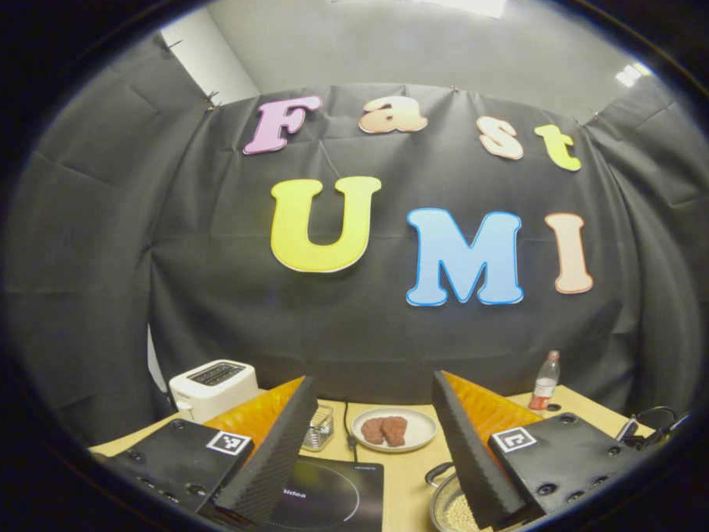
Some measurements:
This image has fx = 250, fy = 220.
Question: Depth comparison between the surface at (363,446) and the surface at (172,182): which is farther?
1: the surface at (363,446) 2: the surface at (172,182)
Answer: 2

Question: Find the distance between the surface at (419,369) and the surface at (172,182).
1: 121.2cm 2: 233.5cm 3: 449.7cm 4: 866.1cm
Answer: 1

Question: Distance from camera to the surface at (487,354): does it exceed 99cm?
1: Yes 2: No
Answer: 2

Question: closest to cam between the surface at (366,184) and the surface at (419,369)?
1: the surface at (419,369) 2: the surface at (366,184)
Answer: 1

